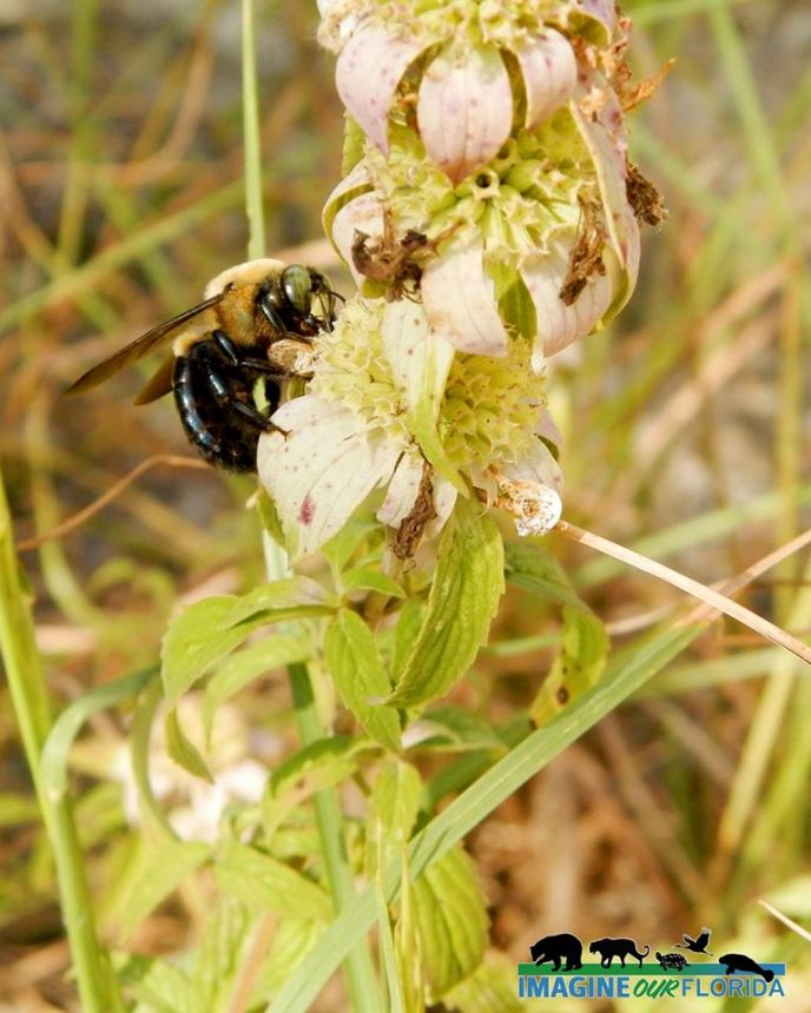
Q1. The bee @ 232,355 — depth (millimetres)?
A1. 231

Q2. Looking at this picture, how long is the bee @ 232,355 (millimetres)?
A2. 24

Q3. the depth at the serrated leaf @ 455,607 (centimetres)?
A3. 19.2

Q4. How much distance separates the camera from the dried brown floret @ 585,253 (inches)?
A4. 7.1

